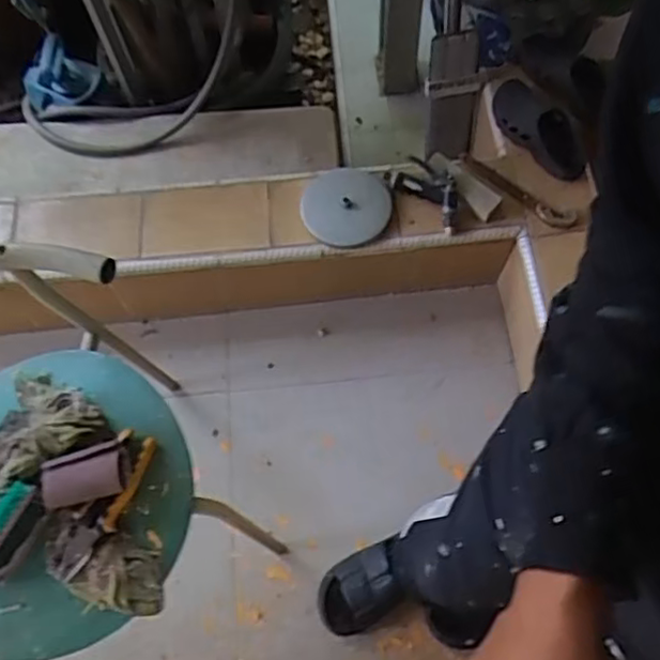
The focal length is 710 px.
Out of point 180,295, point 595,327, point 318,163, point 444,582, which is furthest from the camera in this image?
point 318,163

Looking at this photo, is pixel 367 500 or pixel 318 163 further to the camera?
pixel 318 163

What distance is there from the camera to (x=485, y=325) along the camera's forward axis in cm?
143.9

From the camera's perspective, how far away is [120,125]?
1.487 m

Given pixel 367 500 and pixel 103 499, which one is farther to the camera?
pixel 367 500

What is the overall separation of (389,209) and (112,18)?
25.80 inches

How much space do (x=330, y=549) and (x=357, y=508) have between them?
0.291 feet

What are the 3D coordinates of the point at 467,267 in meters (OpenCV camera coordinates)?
(0.269, -0.122, 1.368)

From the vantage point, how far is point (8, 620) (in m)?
0.894

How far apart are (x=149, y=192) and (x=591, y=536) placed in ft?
3.870

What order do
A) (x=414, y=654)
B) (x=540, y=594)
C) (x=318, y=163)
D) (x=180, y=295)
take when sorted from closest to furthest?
1. (x=540, y=594)
2. (x=414, y=654)
3. (x=180, y=295)
4. (x=318, y=163)

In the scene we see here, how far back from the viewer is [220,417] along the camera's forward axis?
1400mm

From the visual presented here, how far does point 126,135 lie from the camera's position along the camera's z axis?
4.909 feet

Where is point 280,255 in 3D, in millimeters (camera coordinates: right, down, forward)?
(-90, -138, 1299)

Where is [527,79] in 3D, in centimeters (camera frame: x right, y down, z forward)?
(38.5, -48.7, 134.1)

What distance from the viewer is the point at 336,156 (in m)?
1.634

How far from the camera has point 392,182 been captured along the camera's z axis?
1.316 m

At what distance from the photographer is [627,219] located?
0.348 m

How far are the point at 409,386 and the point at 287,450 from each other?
27.1cm

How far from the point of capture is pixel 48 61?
1.511 meters

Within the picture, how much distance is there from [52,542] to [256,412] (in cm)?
54.0

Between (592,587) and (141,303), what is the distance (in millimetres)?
1175
